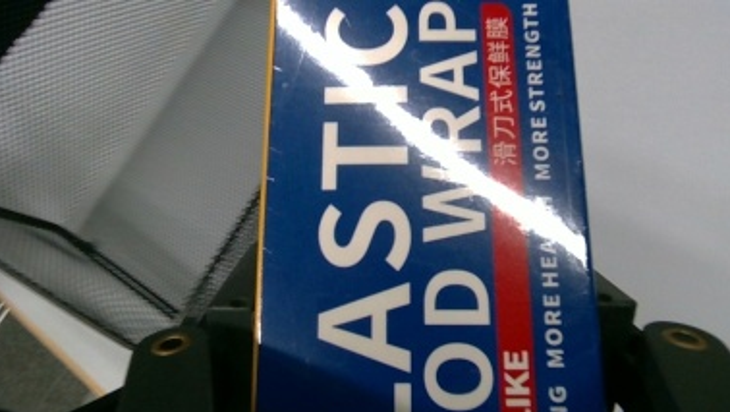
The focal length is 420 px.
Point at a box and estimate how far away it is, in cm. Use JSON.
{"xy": [427, 362], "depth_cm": 6.8}
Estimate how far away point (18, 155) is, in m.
0.35
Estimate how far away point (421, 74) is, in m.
0.08
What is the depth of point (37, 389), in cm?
110.9
